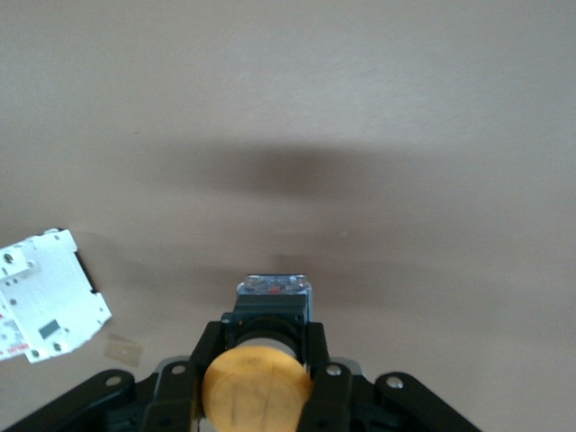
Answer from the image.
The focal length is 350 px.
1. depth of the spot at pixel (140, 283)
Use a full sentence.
From where the picture was taken, the spot at pixel (140, 283) is about 0.257 metres away.
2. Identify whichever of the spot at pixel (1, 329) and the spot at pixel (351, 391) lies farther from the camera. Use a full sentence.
Comparing the spot at pixel (1, 329) with the spot at pixel (351, 391), the object at greater depth is the spot at pixel (1, 329).
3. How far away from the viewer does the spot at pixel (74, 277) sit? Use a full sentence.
The estimated depth of the spot at pixel (74, 277) from the camera is 0.245 metres.
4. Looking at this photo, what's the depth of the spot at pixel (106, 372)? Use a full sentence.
The estimated depth of the spot at pixel (106, 372) from the camera is 0.114 metres.
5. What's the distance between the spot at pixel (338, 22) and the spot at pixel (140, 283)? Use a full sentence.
The direct distance between the spot at pixel (338, 22) and the spot at pixel (140, 283) works out to 0.222 metres.
